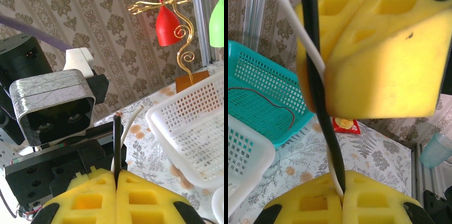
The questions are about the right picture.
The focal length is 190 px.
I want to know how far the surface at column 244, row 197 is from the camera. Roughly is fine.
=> 24 centimetres
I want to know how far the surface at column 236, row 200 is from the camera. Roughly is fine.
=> 23 centimetres
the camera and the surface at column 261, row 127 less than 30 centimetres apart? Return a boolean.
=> False
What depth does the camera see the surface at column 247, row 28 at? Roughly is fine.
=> 67 centimetres
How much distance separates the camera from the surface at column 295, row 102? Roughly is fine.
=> 57 centimetres
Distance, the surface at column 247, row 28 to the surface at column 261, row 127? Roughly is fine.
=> 41 centimetres
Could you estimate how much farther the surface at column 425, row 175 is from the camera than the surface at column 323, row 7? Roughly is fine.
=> 52 centimetres
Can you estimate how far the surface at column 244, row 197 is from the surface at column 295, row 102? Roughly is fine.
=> 35 centimetres
